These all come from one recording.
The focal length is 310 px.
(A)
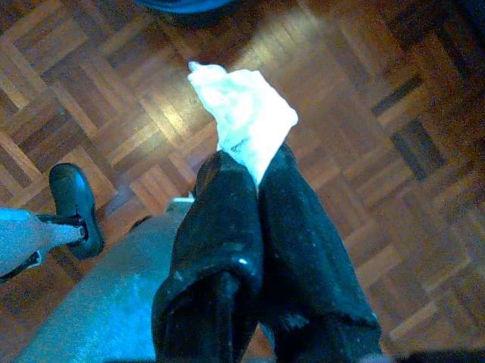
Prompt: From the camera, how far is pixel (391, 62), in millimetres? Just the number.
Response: 628

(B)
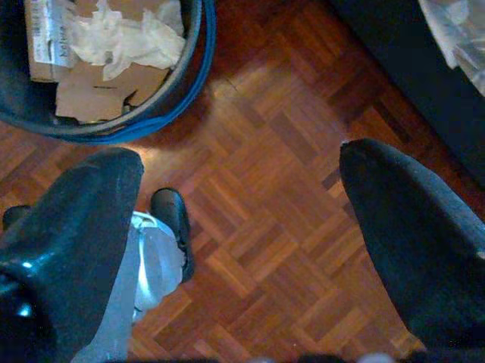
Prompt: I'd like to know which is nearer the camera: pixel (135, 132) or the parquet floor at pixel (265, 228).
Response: pixel (135, 132)

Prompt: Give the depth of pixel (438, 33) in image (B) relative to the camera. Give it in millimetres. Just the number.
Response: 446

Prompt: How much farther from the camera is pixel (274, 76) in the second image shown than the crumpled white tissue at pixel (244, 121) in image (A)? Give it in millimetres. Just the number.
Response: 543

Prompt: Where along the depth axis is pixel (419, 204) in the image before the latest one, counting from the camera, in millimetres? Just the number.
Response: 672

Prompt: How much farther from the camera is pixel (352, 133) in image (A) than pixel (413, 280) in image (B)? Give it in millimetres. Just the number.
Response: 579

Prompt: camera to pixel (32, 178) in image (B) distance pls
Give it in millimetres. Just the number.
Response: 598

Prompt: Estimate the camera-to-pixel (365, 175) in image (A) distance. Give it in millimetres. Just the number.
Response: 660

